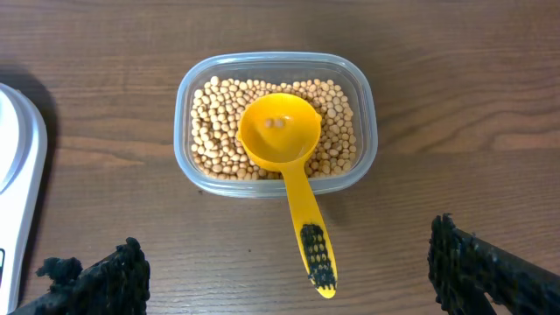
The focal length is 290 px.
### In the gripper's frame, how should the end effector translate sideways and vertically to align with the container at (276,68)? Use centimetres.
Left 0.1 centimetres, up 3.7 centimetres

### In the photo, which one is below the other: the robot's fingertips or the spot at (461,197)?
The robot's fingertips

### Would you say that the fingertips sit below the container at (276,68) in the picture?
Yes

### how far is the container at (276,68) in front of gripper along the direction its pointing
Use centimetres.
Approximately 18.8 centimetres

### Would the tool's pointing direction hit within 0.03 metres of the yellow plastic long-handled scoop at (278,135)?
Yes

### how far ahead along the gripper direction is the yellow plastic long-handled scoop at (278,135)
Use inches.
Approximately 6.6 inches

